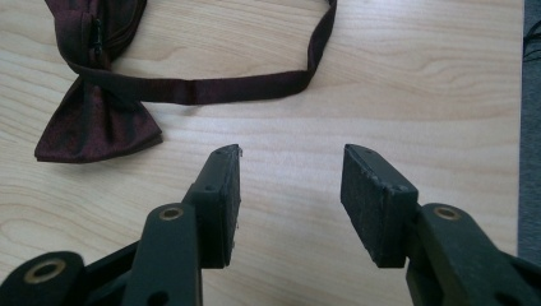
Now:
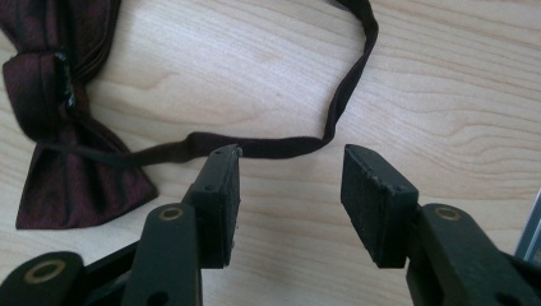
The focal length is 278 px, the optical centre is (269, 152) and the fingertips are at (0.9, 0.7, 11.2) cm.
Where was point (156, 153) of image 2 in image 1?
[162, 88]
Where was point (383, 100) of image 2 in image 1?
[354, 49]
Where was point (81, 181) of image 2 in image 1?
[97, 115]
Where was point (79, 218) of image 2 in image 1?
[91, 147]
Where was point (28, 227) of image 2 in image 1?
[46, 155]
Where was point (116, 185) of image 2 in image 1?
[126, 126]
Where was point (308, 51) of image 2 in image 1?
[287, 22]
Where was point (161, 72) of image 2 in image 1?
[171, 47]
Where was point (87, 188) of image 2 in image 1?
[101, 121]
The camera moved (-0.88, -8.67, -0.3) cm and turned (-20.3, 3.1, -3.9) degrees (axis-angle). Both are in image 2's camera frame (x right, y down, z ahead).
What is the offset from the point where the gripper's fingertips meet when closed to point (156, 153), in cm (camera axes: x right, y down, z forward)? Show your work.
In image 1: (162, 88)
Lens distortion: small
Without the rotation = (162, 88) rotated by (20.3, -3.1, 3.9) degrees = (133, -44)
Parallax in y = -44 − 153 = -197 px
Pixels from centre = -44 − 152 = -196 px
Depth = (focal length × move down − pixels from centre × move ahead) ÷ parallax = (278 × (-8.67) − (-196) × (-0.3)) ÷ (-197) = (-2410.26 − 58.8) ÷ (-197) = -2469.06 ÷ (-197) = 12.5 cm
Right of the camera = (x − centre x) × depth ÷ focal length = (156 − 269) × 12.5 ÷ 278 = -5.1 cm
Down from the camera = (y − centre y) × depth ÷ focal length = (153 − 152) × 12.5 ÷ 278 = 0.0 cm
From the fingertips = (right, down, depth) − fingertips = (-5.1, 0.0, 12.5) − (0.9, 0.7, 11.2) = (-6.0, -0.7, 1.3) cm
Between the fingers? no
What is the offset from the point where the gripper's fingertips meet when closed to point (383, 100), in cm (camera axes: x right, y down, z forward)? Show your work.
In image 1: (354, 49)
Lens distortion: small
Without the rotation = (354, 49) rotated by (20.3, -3.1, 3.9) degrees = (367, -75)
Parallax in y = -75 − 100 = -175 px
Pixels from centre = -75 − 152 = -227 px
Depth = (focal length × move down − pixels from centre × move ahead) ÷ parallax = (278 × (-8.67) − (-227) × (-0.3)) ÷ (-175) = (-2410.26 − 68.1) ÷ (-175) = -2478.36 ÷ (-175) = 14.2 cm
Right of the camera = (x − centre x) × depth ÷ focal length = (383 − 269) × 14.2 ÷ 278 = 5.8 cm
Down from the camera = (y − centre y) × depth ÷ focal length = (100 − 152) × 14.2 ÷ 278 = -2.7 cm
From the fingertips = (right, down, depth) − fingertips = (5.8, -2.7, 14.2) − (0.9, 0.7, 11.2) = (4.9, -3.4, 3.0) cm
Between the fingers? no
